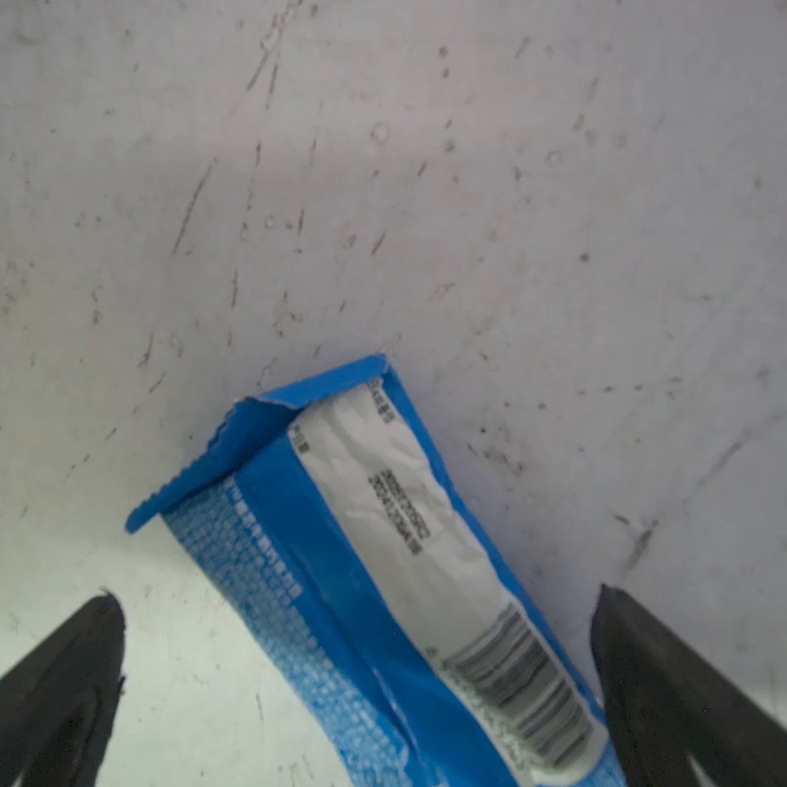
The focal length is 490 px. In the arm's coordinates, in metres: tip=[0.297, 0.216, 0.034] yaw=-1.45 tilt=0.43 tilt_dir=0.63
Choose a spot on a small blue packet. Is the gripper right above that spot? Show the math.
Small blue packet: pixel (387, 557)
Spot straight below the gripper: (348, 608)
Gap right in the image ≈ 0.007 m
Gap up in the image ≈ 0.011 m
Image right, in the arm's axes = (cos(yaw), sin(yaw)) = (cos(-1.45), sin(-1.45)) = (0.121, -0.993)
Image up, in the arm's axes = (-sin(yaw), cos(yaw)) = (0.993, 0.121)
Move = gap right × image right + gap up × image up = 0.007 × (0.121, -0.993) + 0.011 × (0.993, 0.121) = (0.012, -0.006) m
New position = tip + move = (0.297, 0.216) + (0.012, -0.006) = (0.309, 0.210) m
Length of the move = √(0.012² + (-0.006)²) = 0.013 m
Lined up (within 0.02 m)? 0.013 < 0.02, so yes
